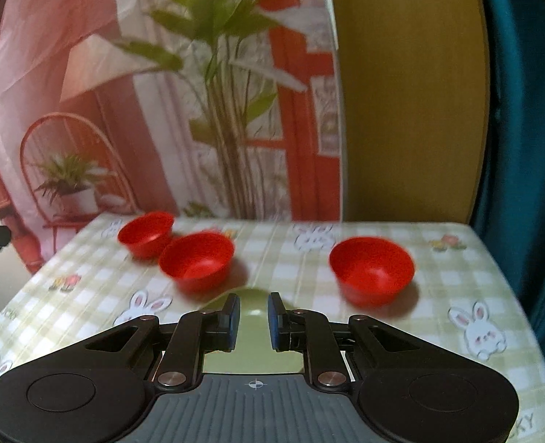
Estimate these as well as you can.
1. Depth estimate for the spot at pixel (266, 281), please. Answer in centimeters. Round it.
42 cm
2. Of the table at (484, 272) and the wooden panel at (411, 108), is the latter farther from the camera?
yes
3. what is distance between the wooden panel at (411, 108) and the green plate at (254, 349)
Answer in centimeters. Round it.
49 cm
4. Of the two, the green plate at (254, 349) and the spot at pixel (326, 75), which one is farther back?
the spot at pixel (326, 75)
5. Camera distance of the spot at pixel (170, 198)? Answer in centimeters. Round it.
66 cm
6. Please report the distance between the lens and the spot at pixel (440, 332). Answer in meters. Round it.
0.29 m
